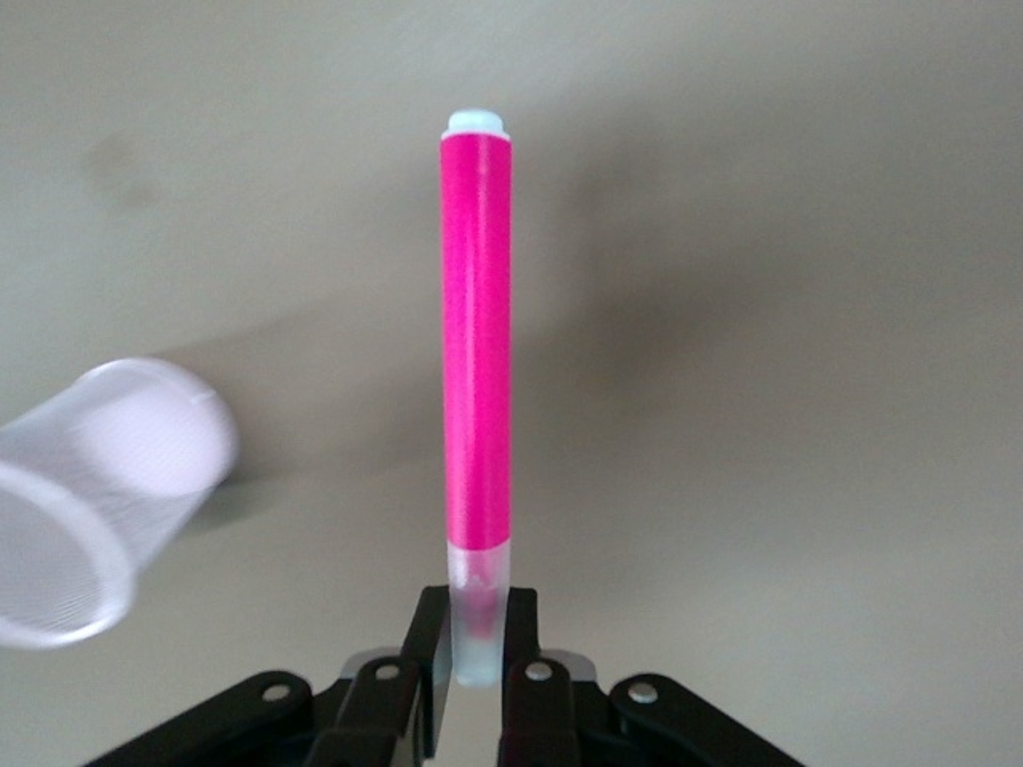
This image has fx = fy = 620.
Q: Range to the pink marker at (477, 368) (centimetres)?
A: Looks like 13.3 centimetres.
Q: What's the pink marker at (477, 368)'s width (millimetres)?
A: Something like 14 millimetres.
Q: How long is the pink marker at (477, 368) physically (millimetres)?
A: Around 131 millimetres, longest side.
